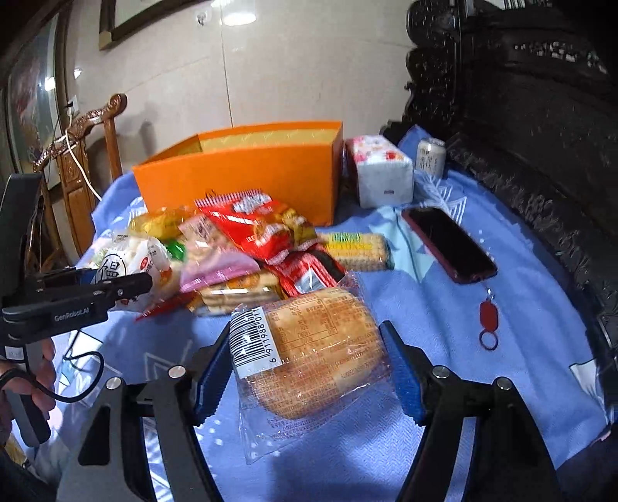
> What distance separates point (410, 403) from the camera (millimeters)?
66 mm
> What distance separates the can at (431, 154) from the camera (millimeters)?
405 mm
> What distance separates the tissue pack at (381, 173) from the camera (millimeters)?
318 mm
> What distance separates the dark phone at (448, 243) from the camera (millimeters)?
276 mm
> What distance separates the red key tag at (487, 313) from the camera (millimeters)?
195 mm
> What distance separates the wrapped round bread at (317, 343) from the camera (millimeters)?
100 mm
